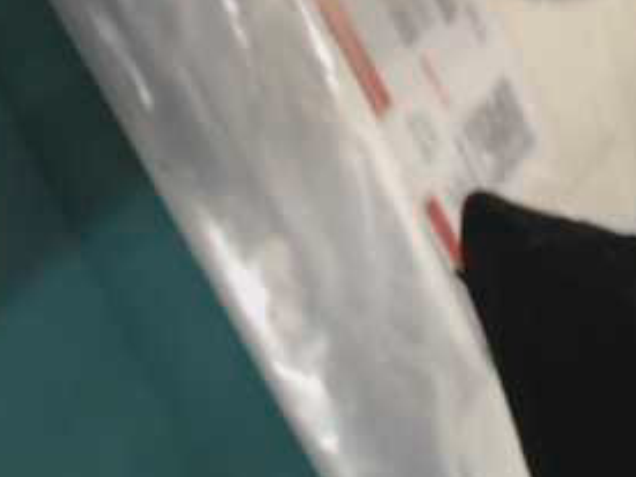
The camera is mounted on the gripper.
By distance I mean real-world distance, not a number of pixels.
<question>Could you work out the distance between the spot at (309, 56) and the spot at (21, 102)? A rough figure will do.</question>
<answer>5 cm</answer>
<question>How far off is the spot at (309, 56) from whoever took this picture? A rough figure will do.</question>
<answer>22 cm</answer>
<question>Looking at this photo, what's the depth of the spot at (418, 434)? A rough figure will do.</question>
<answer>24 cm</answer>
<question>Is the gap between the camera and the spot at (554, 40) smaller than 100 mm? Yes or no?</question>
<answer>no</answer>
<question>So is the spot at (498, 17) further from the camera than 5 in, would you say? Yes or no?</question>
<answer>yes</answer>
